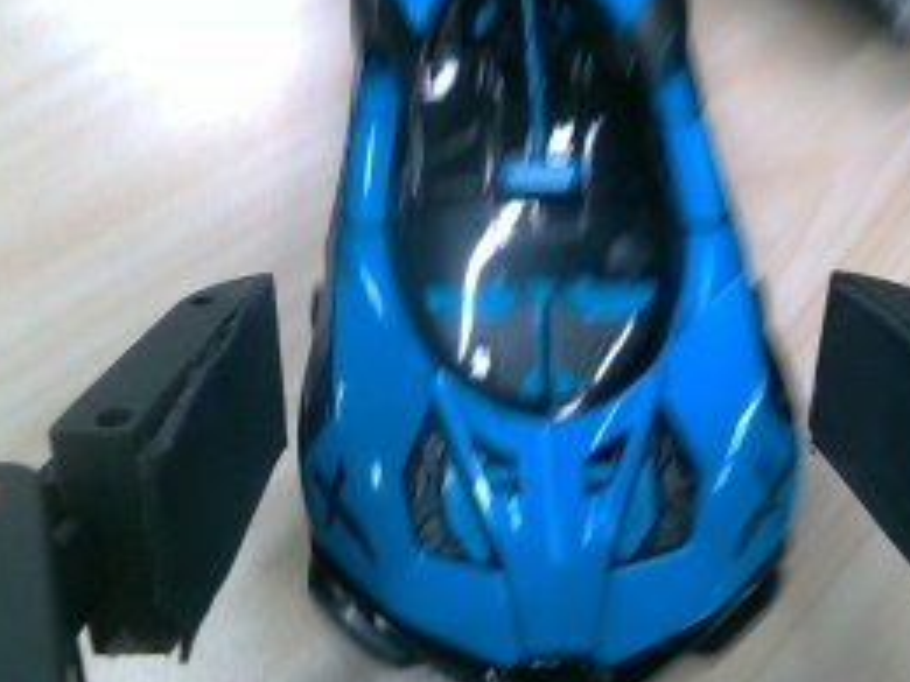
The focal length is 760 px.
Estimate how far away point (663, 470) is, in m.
0.097
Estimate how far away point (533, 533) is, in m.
0.094
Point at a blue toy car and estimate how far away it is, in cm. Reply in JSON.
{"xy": [547, 442], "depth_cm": 9.9}
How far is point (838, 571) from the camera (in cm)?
11.2
